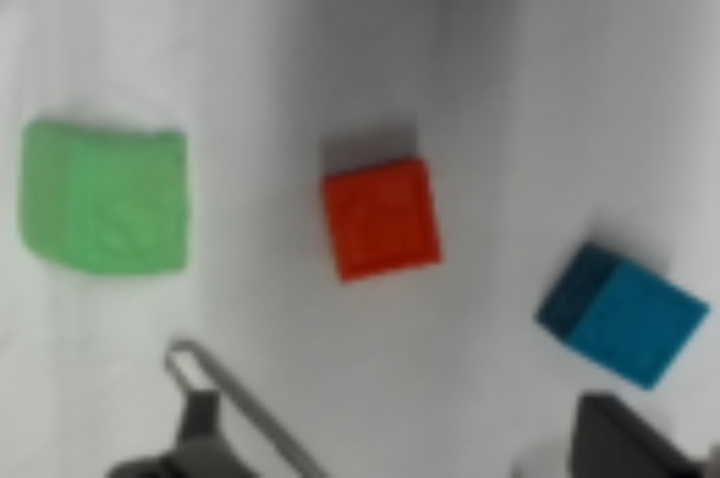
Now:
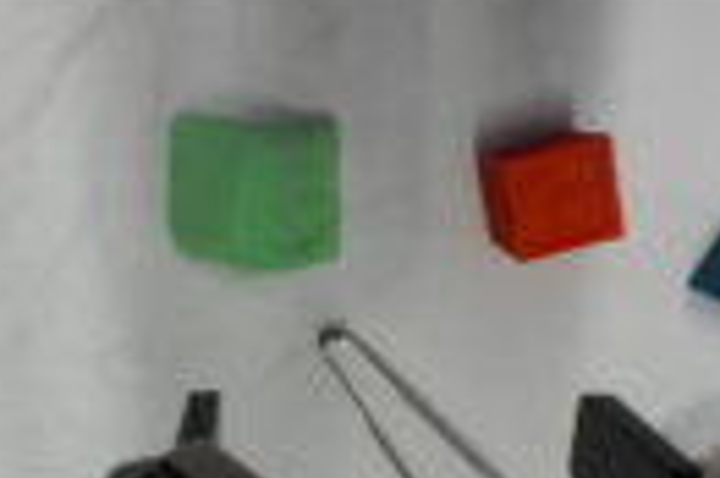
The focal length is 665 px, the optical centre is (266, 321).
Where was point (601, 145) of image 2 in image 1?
[417, 170]
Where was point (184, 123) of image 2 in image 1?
[38, 129]
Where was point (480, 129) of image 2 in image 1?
[325, 152]
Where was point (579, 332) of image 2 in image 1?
[427, 360]
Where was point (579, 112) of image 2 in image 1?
[423, 141]
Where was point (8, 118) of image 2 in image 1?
out of view
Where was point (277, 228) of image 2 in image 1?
[111, 231]
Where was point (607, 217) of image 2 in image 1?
[424, 241]
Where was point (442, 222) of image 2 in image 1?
[289, 240]
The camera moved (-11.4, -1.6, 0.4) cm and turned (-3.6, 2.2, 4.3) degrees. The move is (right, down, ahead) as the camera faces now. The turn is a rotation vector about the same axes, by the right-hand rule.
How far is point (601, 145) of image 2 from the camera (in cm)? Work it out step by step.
Match in image 1: (417, 170)
Lens distortion: small
Corrected for the turn = (417, 170) rotated by (3.6, -2.2, -4.3) degrees = (379, 117)
Parallax in x = 379 − 601 = -222 px
Pixels from centre = 379 − 266 = 113 px
Depth = (focal length × move right − pixels from centre × move ahead) / parallax = (665 × (-11.4) − 113 × 0.4) / (-222) = (-7581 − 45.2) / (-222) = -7626.2 / (-222) = 34.4 cm
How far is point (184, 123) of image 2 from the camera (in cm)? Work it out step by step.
Match in image 1: (38, 129)
Lens distortion: small
Corrected for the turn = (38, 129) rotated by (3.6, -2.2, -4.3) degrees = (-12, 99)
Parallax in x = -12 − 184 = -196 px
Pixels from centre = -12 − 266 = -278 px
Depth = (focal length × move right − pixels from centre × move ahead) / parallax = (665 × (-11.4) − (-278) × 0.4) / (-196) = (-7581 − (-111.2)) / (-196) = -7469.8 / (-196) = 38.1 cm
